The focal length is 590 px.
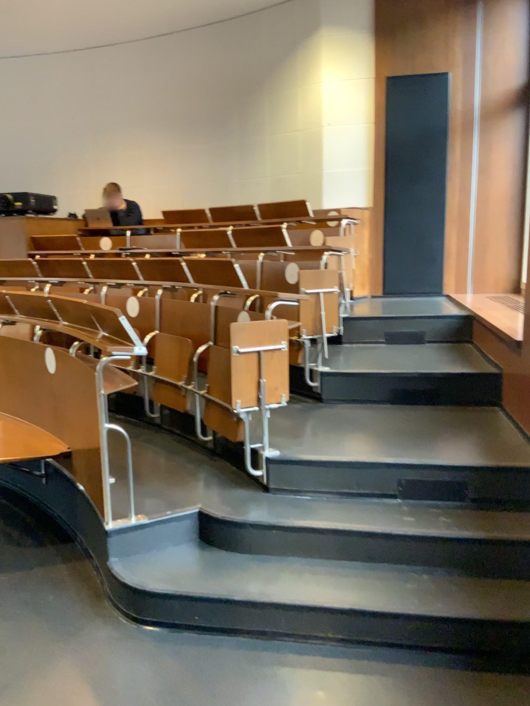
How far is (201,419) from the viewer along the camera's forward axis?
341cm

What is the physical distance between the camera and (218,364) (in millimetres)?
3410

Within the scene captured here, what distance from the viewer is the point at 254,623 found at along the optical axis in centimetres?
225

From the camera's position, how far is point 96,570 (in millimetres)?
2742

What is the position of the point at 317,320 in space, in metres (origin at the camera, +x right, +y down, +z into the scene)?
(0.32, -0.15, 3.49)

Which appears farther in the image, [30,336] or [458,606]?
[30,336]

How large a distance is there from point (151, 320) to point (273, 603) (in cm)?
220

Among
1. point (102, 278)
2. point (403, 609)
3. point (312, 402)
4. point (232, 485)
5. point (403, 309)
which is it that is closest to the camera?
point (403, 609)

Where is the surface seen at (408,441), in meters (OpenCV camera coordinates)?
(0.75, 0.50, 3.06)

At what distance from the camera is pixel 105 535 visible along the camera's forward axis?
2.75m

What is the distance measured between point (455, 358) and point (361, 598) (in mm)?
2207

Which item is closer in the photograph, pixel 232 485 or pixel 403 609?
pixel 403 609

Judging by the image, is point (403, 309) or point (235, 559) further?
point (403, 309)

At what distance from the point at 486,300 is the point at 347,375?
133 centimetres

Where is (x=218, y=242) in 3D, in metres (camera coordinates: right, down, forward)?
(-0.38, -0.85, 4.85)

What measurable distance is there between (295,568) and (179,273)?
2.24 meters

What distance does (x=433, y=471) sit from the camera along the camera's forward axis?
2705 mm

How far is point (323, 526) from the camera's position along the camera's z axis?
2504 mm

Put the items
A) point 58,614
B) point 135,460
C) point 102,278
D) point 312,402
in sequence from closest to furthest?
point 58,614, point 135,460, point 312,402, point 102,278

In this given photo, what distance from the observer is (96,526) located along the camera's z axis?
3.06m

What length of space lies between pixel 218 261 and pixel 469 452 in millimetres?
2032

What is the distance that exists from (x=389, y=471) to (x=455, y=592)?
2.04 feet

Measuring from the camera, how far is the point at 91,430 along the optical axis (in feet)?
9.59
